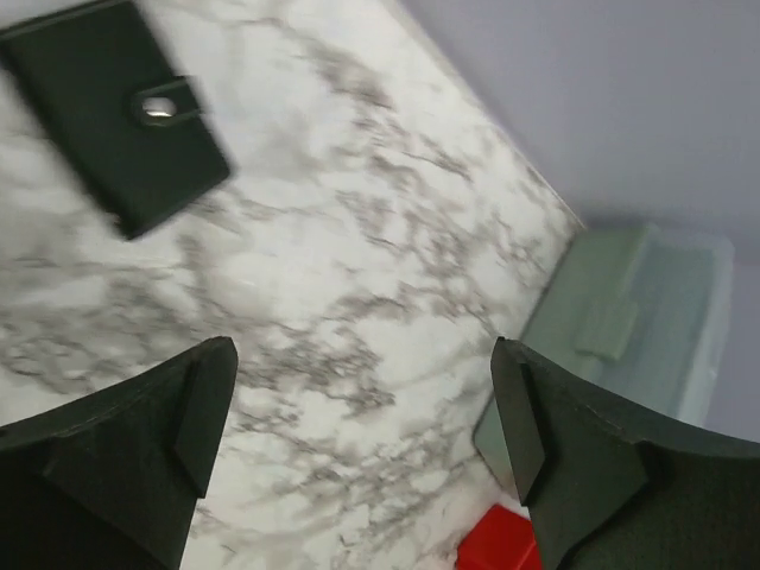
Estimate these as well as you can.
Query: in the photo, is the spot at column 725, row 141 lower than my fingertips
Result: no
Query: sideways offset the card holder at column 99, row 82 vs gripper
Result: 13.4 cm left
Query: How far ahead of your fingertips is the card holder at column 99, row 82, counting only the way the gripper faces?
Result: 14.4 cm
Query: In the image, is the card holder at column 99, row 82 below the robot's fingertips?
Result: no
